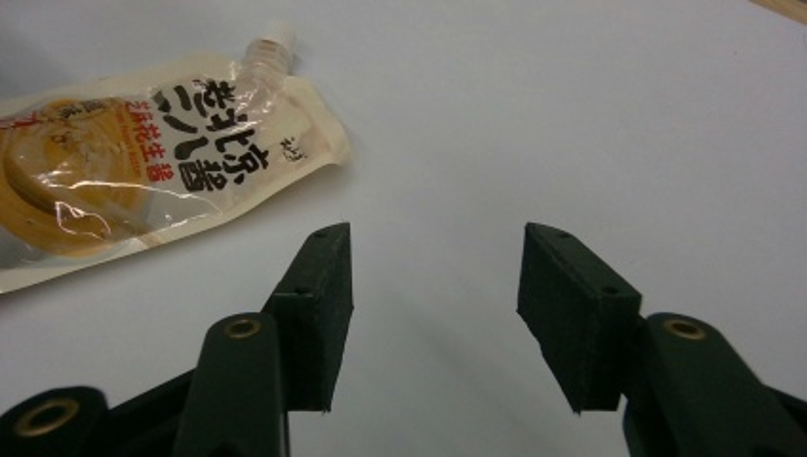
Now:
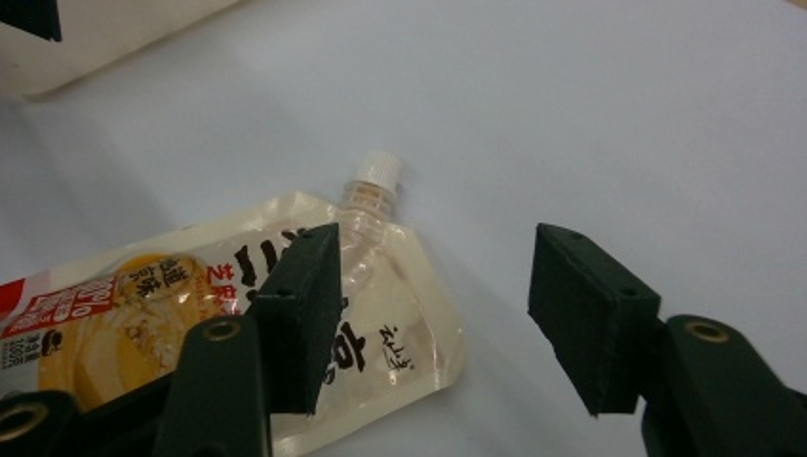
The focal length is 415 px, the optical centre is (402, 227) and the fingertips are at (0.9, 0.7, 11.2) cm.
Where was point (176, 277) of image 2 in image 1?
[96, 106]
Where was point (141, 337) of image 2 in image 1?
[66, 142]
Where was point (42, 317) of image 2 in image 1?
out of view
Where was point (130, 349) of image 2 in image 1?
[56, 149]
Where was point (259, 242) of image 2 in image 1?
[172, 86]
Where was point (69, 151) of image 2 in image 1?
out of view
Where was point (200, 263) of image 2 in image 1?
[118, 100]
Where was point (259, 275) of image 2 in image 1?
[174, 107]
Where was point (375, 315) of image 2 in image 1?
[276, 134]
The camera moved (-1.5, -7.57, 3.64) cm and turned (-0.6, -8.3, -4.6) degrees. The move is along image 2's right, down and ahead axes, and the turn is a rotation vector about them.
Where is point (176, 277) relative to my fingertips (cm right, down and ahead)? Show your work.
In image 1: (96, 106)
Lens distortion: small
Corrected for the turn = (96, 106) rotated by (0.6, 8.3, 4.6) degrees = (189, 92)
Disparity in y = 92 - 277 = -185 px
Pixels from centre = 92 - 227 = -135 px
Depth = (focal length * move down - pixels from centre * move ahead) / disparity = (415 * (-7.57) - (-135) * 3.64) / (-185) = (-3141.55 - (-491.4)) / (-185) = -2650.15 / (-185) = 14.3 cm
Right of the camera = (x - centre x) * depth / focal length = (176 - 402) * 14.3 / 415 = -7.8 cm
Down from the camera = (y - centre y) * depth / focal length = (277 - 227) * 14.3 / 415 = 1.7 cm
Offset = (right, down, depth) - fingertips = (-7.8, 1.7, 14.3) - (0.9, 0.7, 11.2) = (-8.7, 1.0, 3.1) cm
Would the fingertips close on that exact spot? no
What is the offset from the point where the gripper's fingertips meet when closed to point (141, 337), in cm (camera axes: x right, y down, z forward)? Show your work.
In image 1: (66, 142)
Lens distortion: small
Corrected for the turn = (66, 142) rotated by (0.6, 8.3, 4.6) degrees = (162, 124)
Disparity in y = 124 - 337 = -213 px
Pixels from centre = 124 - 227 = -103 px
Depth = (focal length * move down - pixels from centre * move ahead) / disparity = (415 * (-7.57) - (-103) * 3.64) / (-213) = (-3141.55 - (-374.92)) / (-213) = -2766.63 / (-213) = 13.0 cm
Right of the camera = (x - centre x) * depth / focal length = (141 - 402) * 13.0 / 415 = -8.2 cm
Down from the camera = (y - centre y) * depth / focal length = (337 - 227) * 13.0 / 415 = 3.4 cm
Offset = (right, down, depth) - fingertips = (-8.2, 3.4, 13.0) - (0.9, 0.7, 11.2) = (-9.1, 2.7, 1.8) cm
Would the fingertips close on that exact spot? no
